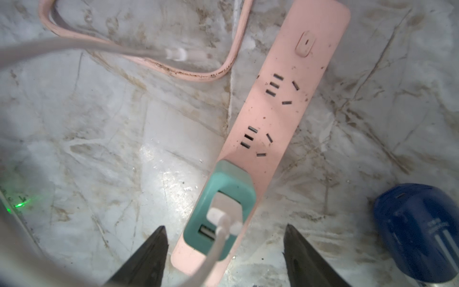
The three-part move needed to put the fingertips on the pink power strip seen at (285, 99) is four centimetres right, six centimetres up and six centimetres forward.
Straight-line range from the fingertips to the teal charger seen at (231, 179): three centimetres.
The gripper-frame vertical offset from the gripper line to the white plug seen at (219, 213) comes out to three centimetres up.
